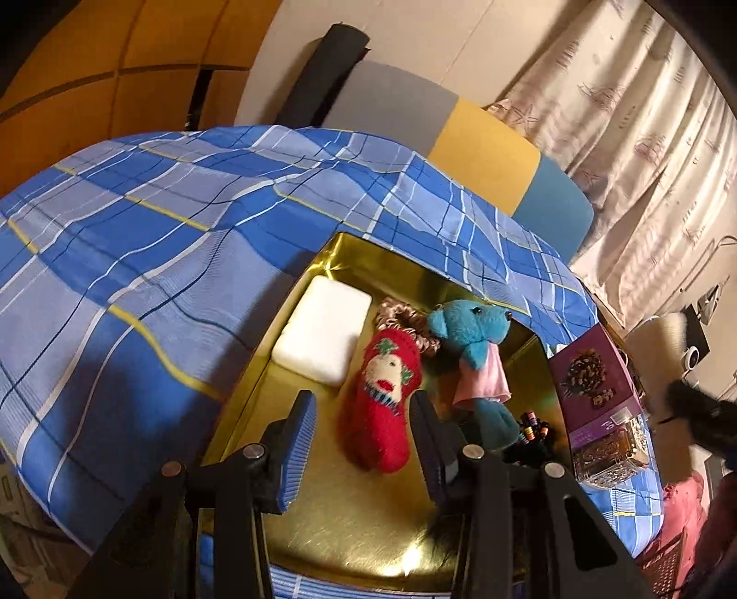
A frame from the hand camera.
Which is the far one, the pink dress at pixel x=483, y=379 or point x=317, y=227?

point x=317, y=227

The purple box at pixel x=594, y=382 is how far from the blue checked cloth at pixel x=184, y=240 (inches)? Number only.

17.5

Give the depth of the padded headboard at pixel x=484, y=143 relative to the camera. I need it in inches. Number only.

30.5

distance from camera to the gold tray at pixel x=349, y=520 (inches)? Number only.

5.8

Which one is more distant from the lens: the white foam block at pixel x=322, y=336 or the pink scrunchie at pixel x=400, y=314?

pink scrunchie

From the camera, how far is the blue checked cloth at pixel x=184, y=240 (inches)? Number only.

9.8

Please identify which of point x=434, y=363 and point x=500, y=96 is nearest the camera.

point x=434, y=363

